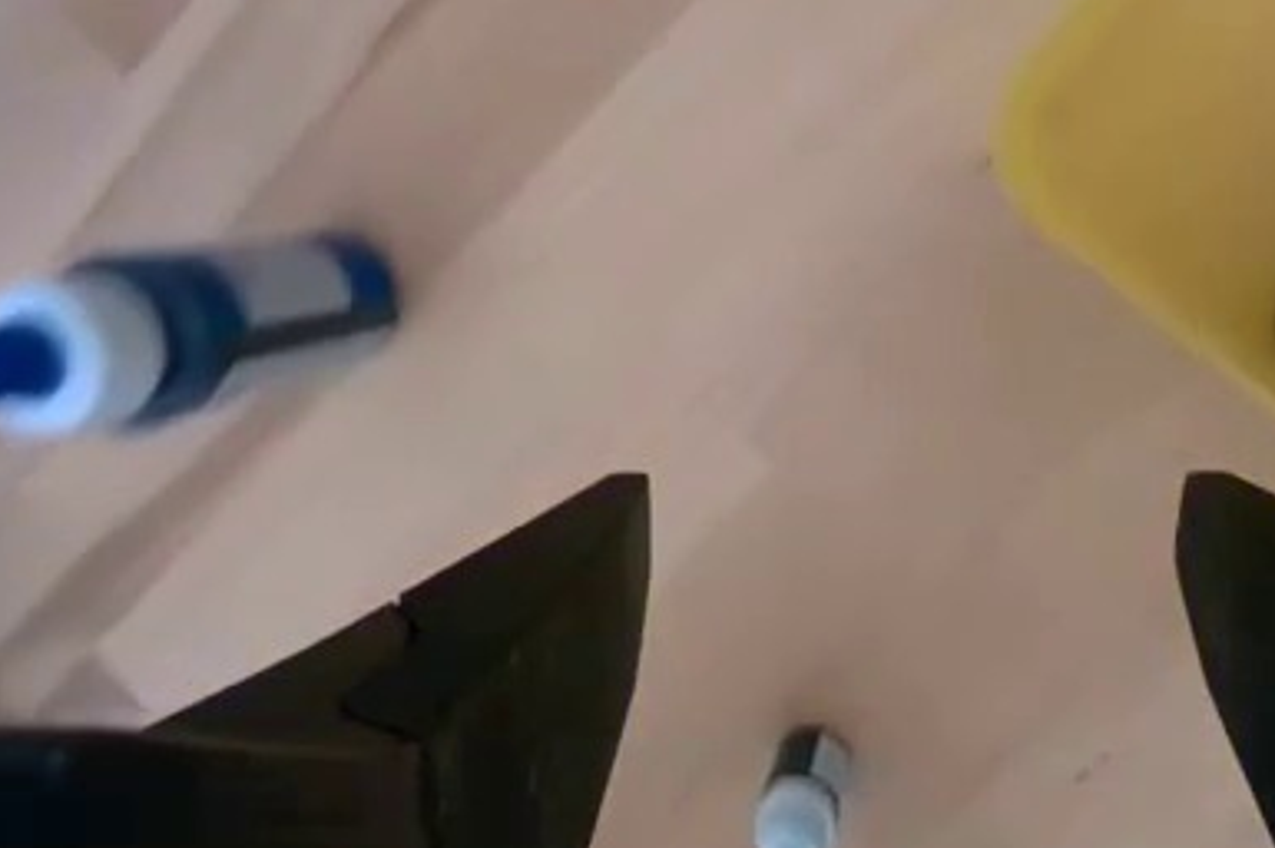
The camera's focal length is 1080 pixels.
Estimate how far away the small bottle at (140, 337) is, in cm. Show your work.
Physical span ≈ 3.1 cm
Edge pixels: (133, 253), (148, 424)
Span in pixels = √((148 - 133)² + (424 - 253)²) = 172 px
Distance = focal length · physical span / span in pixels = 1080 · 3.1 / 172 = 19.5 cm
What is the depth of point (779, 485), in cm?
25.8
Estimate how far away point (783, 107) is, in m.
0.241
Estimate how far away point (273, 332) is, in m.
0.212
